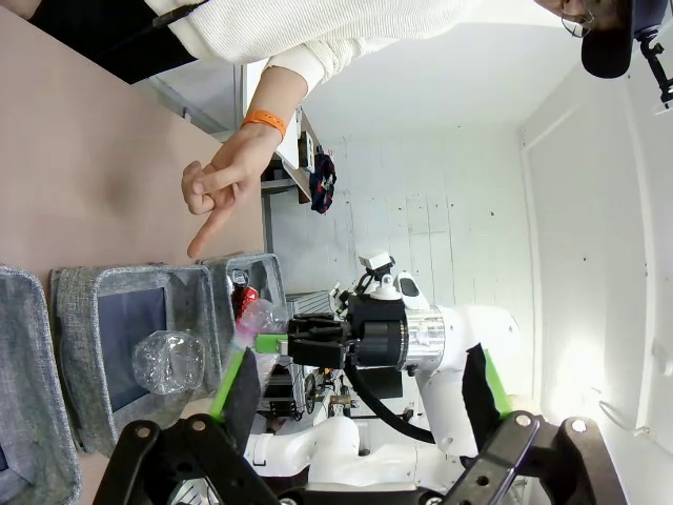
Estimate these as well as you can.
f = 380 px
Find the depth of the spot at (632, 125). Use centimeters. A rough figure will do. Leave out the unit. 167
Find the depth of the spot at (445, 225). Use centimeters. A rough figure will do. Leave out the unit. 350
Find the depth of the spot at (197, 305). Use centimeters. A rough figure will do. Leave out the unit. 60
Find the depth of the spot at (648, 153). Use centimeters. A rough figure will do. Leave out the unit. 158
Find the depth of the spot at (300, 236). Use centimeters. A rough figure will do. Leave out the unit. 375
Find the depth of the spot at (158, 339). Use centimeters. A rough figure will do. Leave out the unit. 50
